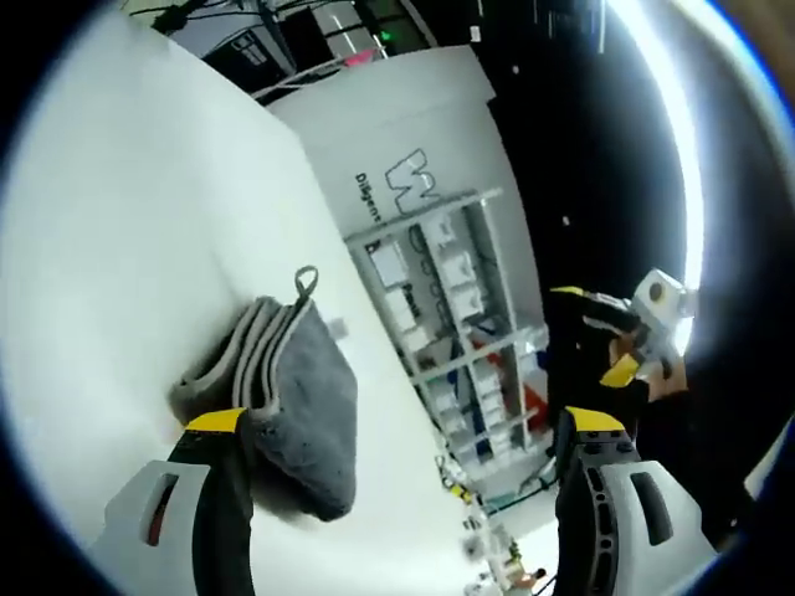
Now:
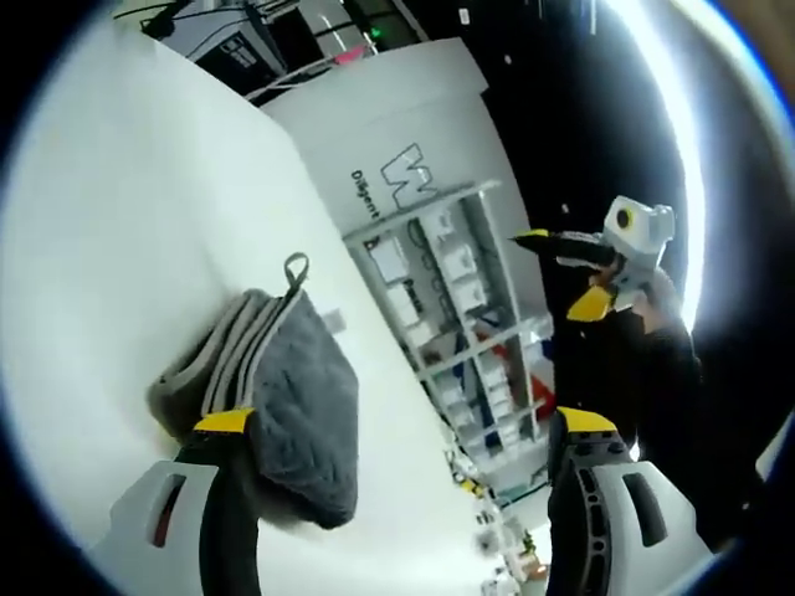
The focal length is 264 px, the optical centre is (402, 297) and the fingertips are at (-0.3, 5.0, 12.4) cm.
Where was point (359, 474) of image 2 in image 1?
[357, 473]
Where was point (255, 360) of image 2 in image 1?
[273, 366]
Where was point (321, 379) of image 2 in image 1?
[326, 384]
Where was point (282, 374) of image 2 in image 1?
[294, 379]
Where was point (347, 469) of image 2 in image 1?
[347, 468]
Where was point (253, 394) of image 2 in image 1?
[276, 397]
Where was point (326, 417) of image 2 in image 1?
[330, 420]
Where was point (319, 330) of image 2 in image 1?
[325, 338]
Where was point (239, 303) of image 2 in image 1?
[252, 310]
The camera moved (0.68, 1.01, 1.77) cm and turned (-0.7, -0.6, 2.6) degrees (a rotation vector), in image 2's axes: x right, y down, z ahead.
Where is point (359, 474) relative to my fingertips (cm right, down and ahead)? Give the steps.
In image 1: (357, 473)
Lens distortion: too large to triangulate
Estimated depth ≈ 29.2 cm
Right of the camera ≈ -5.7 cm
Down from the camera ≈ 23.8 cm
Offset = (right, down, depth) - fingertips = (-5.7, 23.8, 29.2) - (-0.3, 5.0, 12.4) = (-5.4, 18.8, 16.8) cm
Would closing now pinch that exact spot? no
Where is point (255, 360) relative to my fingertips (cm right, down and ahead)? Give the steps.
In image 1: (273, 366)
Lens distortion: too large to triangulate
Estimated depth ≈ 14.4 cm
Right of the camera ≈ -9.2 cm
Down from the camera ≈ 4.0 cm
Offset = (right, down, depth) - fingertips = (-9.2, 4.0, 14.4) - (-0.3, 5.0, 12.4) = (-8.9, -1.0, 2.0) cm
Would closing now pinch that exact spot? no
